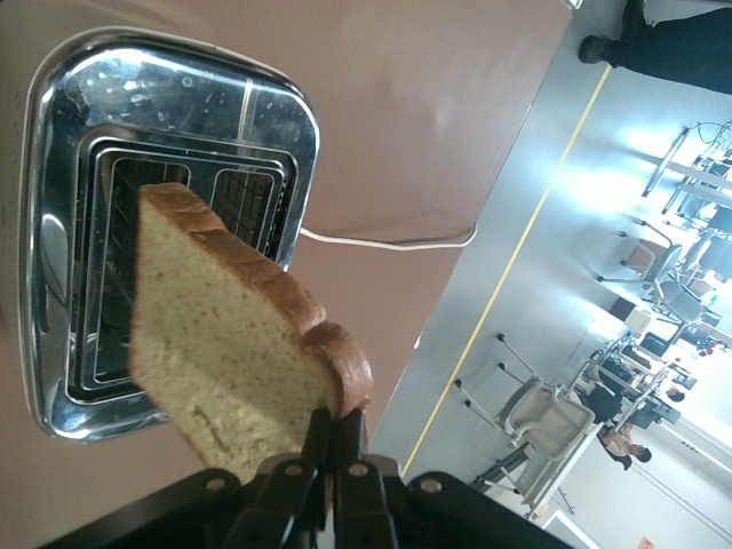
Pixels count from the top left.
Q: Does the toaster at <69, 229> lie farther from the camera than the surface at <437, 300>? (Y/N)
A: N.
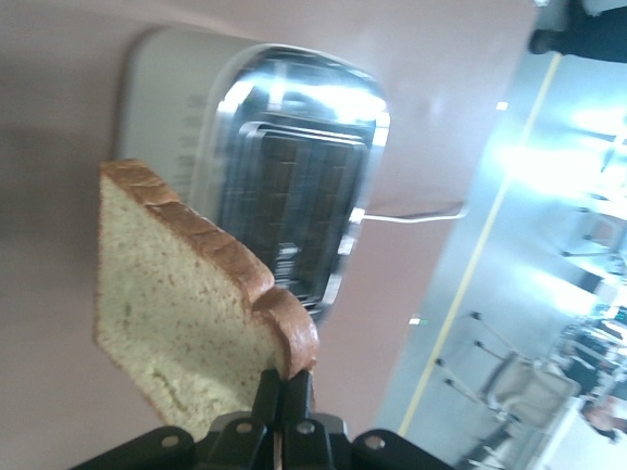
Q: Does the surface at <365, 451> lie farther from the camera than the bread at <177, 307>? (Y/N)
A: N.
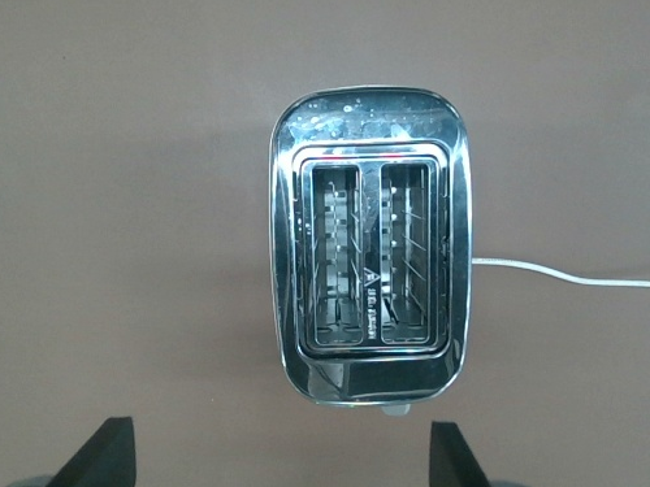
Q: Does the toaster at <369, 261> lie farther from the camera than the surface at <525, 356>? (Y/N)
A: N.
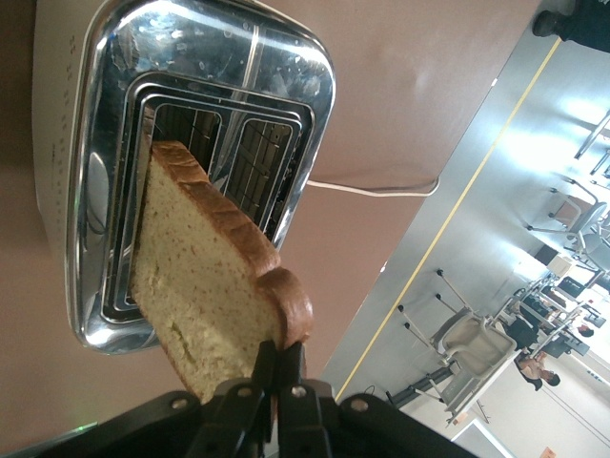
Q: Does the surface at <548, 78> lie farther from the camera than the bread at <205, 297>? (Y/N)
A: Y.
